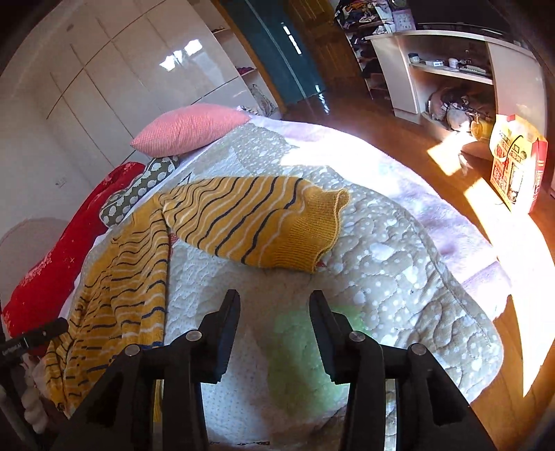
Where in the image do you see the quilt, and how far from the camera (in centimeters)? 399,278, 12.2 cm
